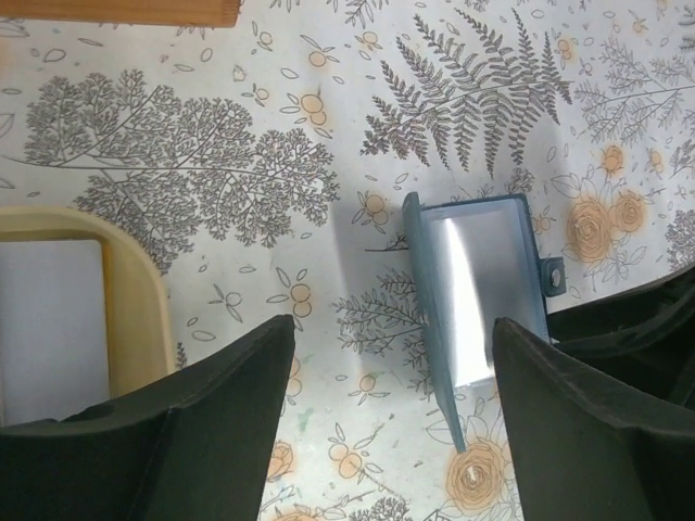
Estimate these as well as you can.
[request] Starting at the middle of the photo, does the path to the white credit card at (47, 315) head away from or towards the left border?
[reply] towards
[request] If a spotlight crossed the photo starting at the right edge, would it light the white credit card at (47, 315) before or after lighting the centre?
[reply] after
